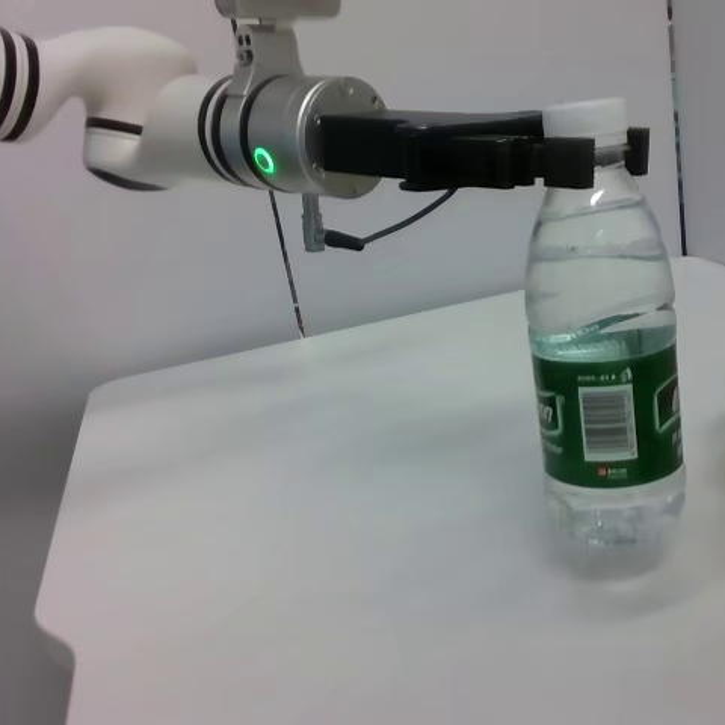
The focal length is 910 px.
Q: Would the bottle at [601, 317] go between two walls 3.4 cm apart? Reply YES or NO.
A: NO
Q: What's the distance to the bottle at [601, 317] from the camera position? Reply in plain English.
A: The estimated depth of the bottle at [601, 317] from the camera is 14.2 in.
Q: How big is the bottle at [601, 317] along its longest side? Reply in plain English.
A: The maximum extent of the bottle at [601, 317] is roughly 8.3 in.
